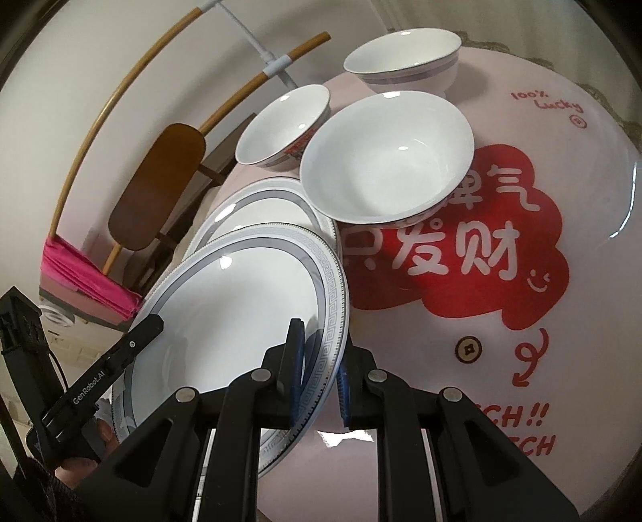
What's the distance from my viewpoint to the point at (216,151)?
Its depth is about 119.3 cm.
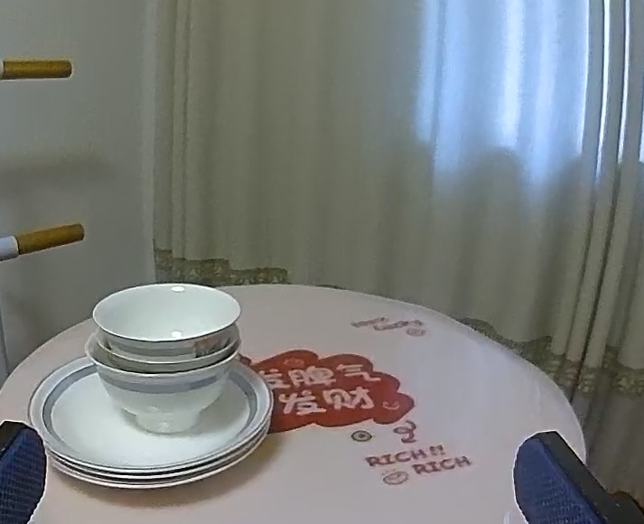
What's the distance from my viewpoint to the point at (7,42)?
Its depth is about 136.3 cm.
